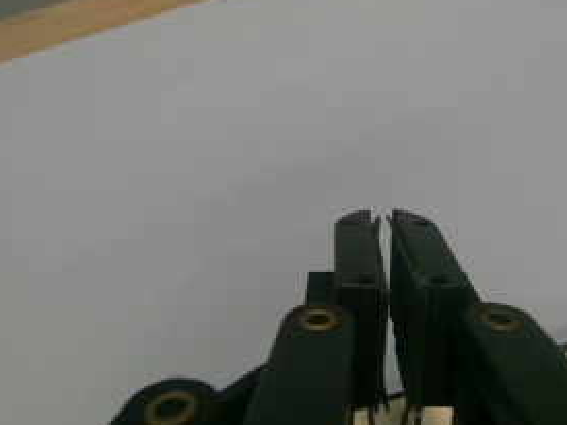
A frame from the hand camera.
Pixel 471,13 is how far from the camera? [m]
Roughly 0.245m from the viewpoint.
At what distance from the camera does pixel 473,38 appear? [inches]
Maybe 9.2in.
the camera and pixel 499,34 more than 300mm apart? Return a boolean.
False
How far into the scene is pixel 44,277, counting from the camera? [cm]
The depth is 19.2cm.
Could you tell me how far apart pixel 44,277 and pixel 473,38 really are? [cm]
Looks like 23.6cm.
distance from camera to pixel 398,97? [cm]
21.6cm.
